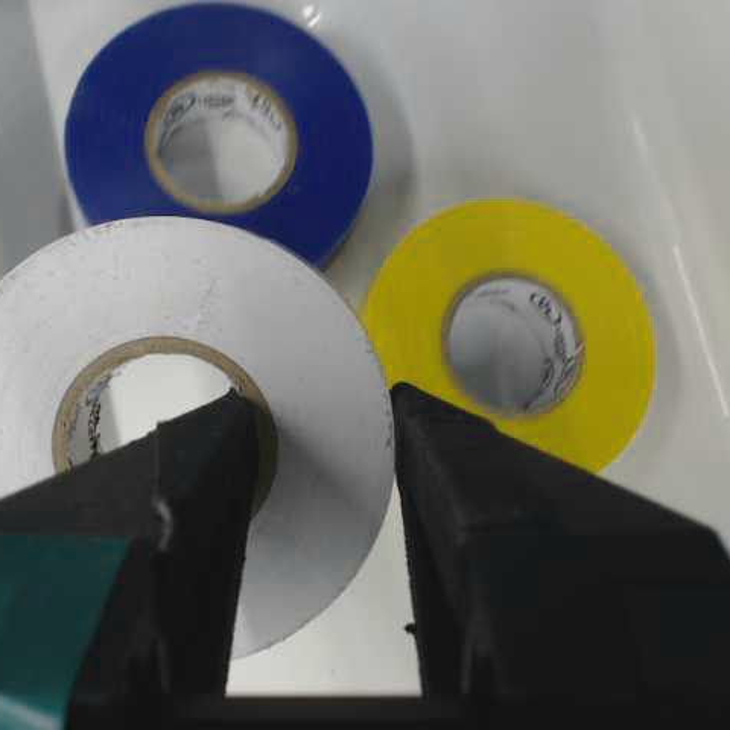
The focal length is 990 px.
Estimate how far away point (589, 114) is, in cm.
27.8
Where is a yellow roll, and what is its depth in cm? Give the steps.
Location: (481, 242)
Opposite edges: (388, 260), (654, 376)
Span in pixels = √((654 − 388)² + (376 − 260)²) = 290 px
Actual span ≈ 7.1 cm
Distance from the camera = focal length × actual span / span in pixels = 990 × 7.1 / 290 = 24.2 cm
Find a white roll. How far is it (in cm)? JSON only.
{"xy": [203, 282], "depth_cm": 13.9}
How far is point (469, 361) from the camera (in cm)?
25.5
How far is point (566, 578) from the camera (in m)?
0.08
